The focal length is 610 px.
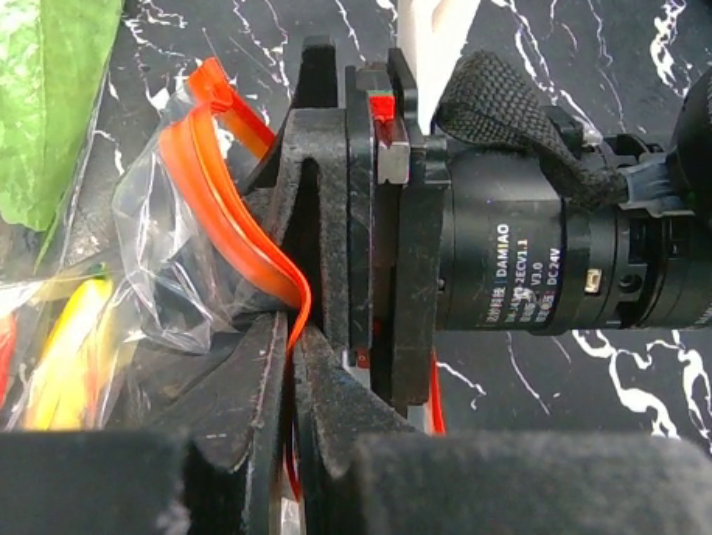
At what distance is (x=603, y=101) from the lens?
1.171 feet

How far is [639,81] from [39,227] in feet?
1.11

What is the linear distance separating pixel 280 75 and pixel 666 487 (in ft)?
0.86

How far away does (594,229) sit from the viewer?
0.521ft

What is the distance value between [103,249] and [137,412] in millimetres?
87

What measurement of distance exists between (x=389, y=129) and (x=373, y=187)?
0.047ft

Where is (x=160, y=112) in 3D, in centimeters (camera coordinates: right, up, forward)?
(-8.1, 6.5, 24.6)

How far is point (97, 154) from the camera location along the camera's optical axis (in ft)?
0.77

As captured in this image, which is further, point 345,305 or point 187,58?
point 187,58

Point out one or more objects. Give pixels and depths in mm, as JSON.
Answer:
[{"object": "black cylindrical motor", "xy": [541, 263], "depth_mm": 160}]

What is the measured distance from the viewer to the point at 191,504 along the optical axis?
0.04 m

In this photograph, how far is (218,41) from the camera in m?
0.26

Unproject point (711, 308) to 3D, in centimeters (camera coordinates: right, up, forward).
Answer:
(9.2, -1.1, 16.6)

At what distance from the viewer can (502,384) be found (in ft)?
0.99

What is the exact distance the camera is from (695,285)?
0.16 m

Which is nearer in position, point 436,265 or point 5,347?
point 436,265

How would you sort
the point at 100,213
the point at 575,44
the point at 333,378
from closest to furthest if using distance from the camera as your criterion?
the point at 333,378 → the point at 100,213 → the point at 575,44

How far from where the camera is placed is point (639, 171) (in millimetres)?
160
